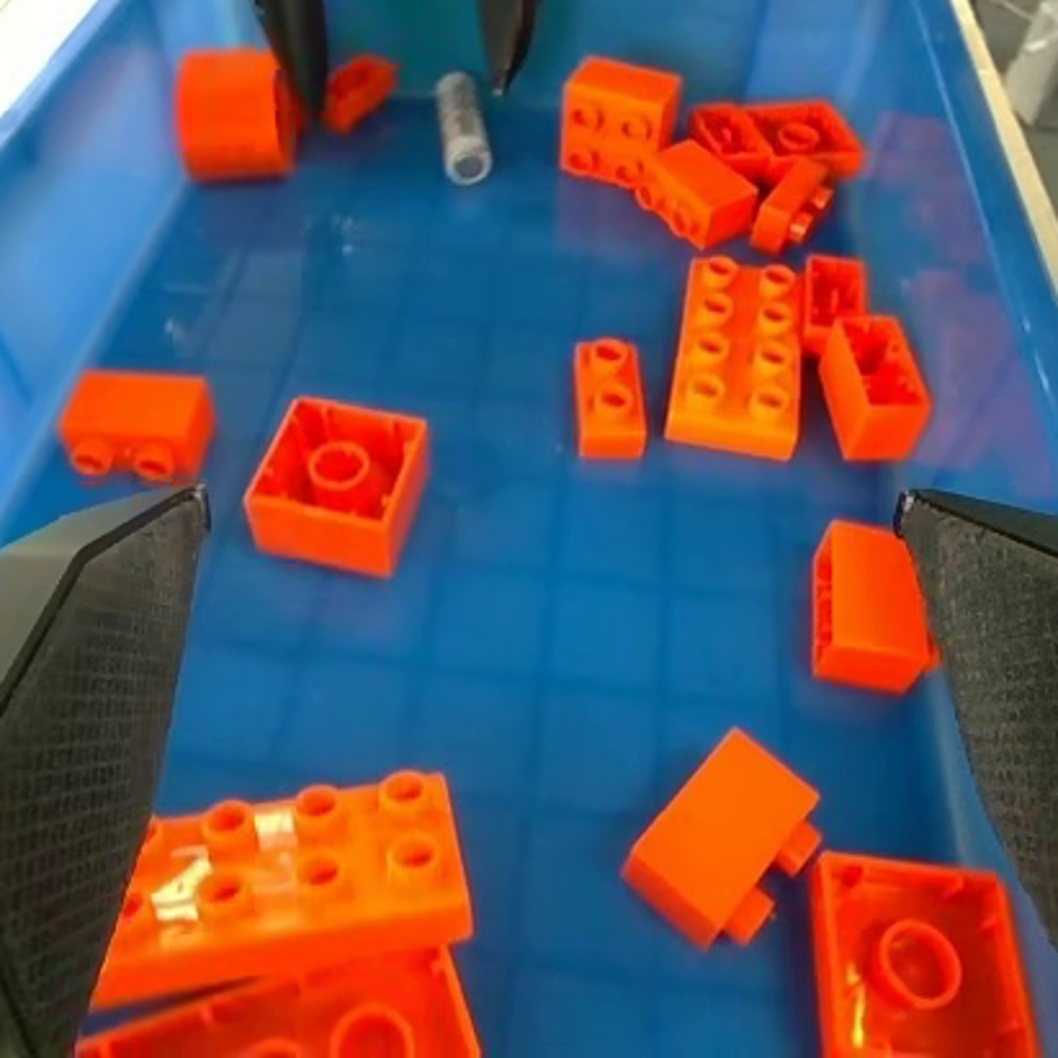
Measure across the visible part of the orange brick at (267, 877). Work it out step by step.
Actual size ≈ 2.8 cm
Edges: (255, 806), (285, 974)
Size in pixels = √((285 - 255)² + (974 - 806)²) = 171 px
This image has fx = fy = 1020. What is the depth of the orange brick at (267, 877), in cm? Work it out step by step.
Distance = focal length · actual size / size in pixels = 1020 · 2.8 / 171 = 16.7 cm
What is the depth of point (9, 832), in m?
0.06
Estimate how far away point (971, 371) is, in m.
0.21
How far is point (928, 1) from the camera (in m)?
0.28
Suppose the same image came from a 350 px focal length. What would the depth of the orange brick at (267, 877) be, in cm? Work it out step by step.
Distance = focal length · actual size / size in pixels = 350 · 2.8 / 171 = 5.7 cm
